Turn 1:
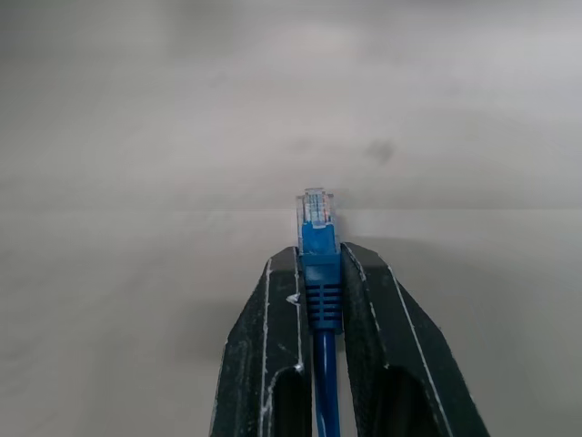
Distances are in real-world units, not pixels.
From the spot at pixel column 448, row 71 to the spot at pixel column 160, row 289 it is 135mm.
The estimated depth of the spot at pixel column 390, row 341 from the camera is 63mm.
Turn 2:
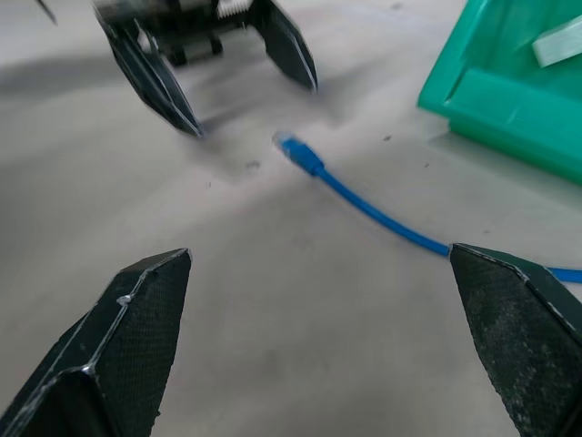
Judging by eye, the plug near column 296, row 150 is 202mm from the camera.
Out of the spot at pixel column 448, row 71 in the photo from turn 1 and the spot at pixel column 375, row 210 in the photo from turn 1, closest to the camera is the spot at pixel column 375, row 210 in the photo from turn 1.
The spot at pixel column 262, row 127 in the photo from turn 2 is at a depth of 220mm.
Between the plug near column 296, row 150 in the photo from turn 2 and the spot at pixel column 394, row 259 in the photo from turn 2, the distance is 85mm.
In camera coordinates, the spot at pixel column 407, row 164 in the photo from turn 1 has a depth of 121mm.
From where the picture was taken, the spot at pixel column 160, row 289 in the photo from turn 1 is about 99mm away.
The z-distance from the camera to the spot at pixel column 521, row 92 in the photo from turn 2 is 158mm.
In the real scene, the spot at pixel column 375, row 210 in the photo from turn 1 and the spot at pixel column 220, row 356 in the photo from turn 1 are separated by 62mm, point to point.
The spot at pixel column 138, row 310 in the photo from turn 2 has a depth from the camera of 70mm.
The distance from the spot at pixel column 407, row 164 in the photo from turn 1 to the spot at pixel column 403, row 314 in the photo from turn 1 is 67mm.
